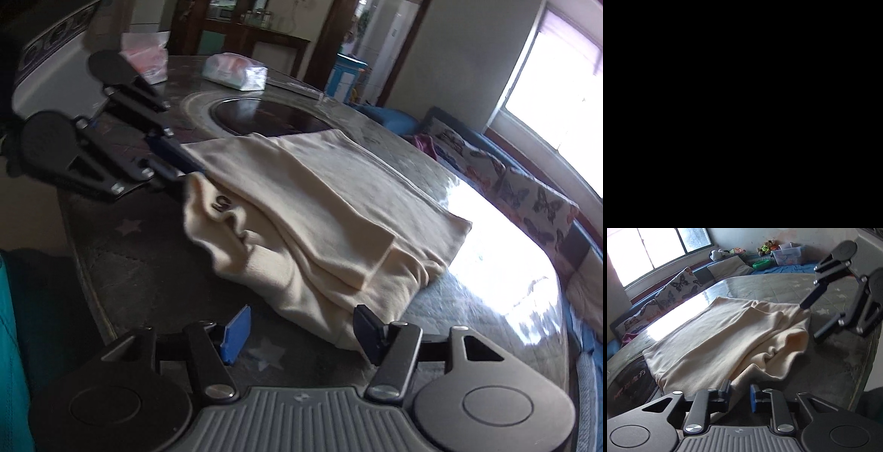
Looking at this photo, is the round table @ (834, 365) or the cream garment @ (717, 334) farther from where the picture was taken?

The cream garment is the farther one.

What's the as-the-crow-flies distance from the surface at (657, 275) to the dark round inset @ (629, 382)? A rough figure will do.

~259 centimeters

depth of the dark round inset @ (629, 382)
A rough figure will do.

Somewhere near 28 centimeters.

